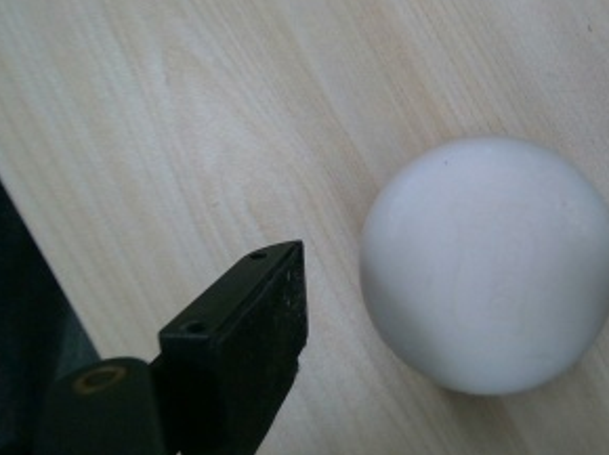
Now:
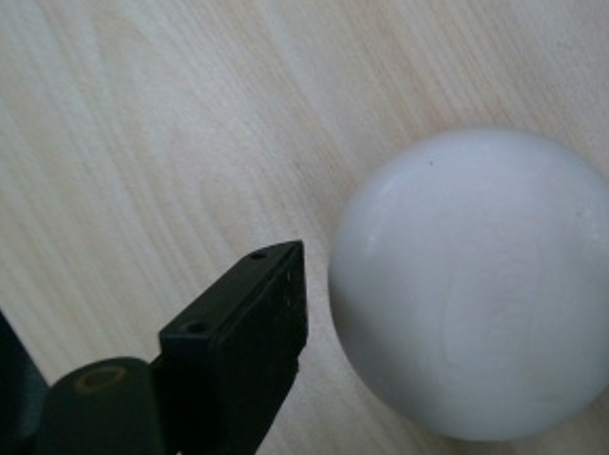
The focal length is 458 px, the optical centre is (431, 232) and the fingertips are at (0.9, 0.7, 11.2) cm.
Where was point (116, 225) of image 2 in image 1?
[171, 222]
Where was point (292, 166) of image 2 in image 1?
[324, 173]
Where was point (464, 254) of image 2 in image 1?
[471, 236]
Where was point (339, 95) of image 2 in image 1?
[364, 114]
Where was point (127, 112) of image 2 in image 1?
[185, 128]
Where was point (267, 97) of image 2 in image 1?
[304, 116]
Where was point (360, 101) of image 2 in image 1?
[382, 120]
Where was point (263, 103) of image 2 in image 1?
[301, 121]
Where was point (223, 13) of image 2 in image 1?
[270, 47]
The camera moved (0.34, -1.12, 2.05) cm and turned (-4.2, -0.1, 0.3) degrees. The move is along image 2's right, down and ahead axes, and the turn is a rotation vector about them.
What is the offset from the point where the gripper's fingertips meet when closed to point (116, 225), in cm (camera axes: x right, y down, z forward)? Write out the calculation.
In image 1: (171, 222)
Lens distortion: small
Without the rotation = (171, 222) rotated by (4.2, 0.1, -0.3) degrees = (171, 190)
Disparity in x = 171 - 116 = 55 px
Pixels from centre = 171 - 431 = -260 px
Depth = (focal length × move right - pixels from centre × move ahead) / disparity = (458 × 0.34 - (-260) × 2.05) / 55 = (155.72 - (-533)) / 55 = 688.72 / 55 = 12.5 cm
Right of the camera = (x - centre x) × depth / focal length = (116 - 431) × 12.5 / 458 = -8.6 cm
Down from the camera = (y - centre y) × depth / focal length = (225 - 232) × 12.5 / 458 = -0.2 cm
Offset = (right, down, depth) - fingertips = (-8.6, -0.2, 12.5) - (0.9, 0.7, 11.2) = (-9.5, -0.9, 1.3) cm
Between the fingers? no
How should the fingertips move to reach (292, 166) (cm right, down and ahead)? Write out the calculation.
In image 1: (324, 173)
Lens distortion: small
Without the rotation = (324, 173) rotated by (4.2, 0.1, -0.3) degrees = (323, 139)
Disparity in x = 323 - 292 = 31 px
Pixels from centre = 323 - 431 = -108 px
Depth = (focal length × move right - pixels from centre × move ahead) / disparity = (458 × 0.34 - (-108) × 2.05) / 31 = (155.72 - (-221.4)) / 31 = 377.12 / 31 = 12.2 cm
Right of the camera = (x - centre x) × depth / focal length = (292 - 431) × 12.2 / 458 = -3.7 cm
Down from the camera = (y - centre y) × depth / focal length = (166 - 232) × 12.2 / 458 = -1.8 cm
Offset = (right, down, depth) - fingertips = (-3.7, -1.8, 12.2) - (0.9, 0.7, 11.2) = (-4.6, -2.5, 1.0) cm
Between the fingers? no
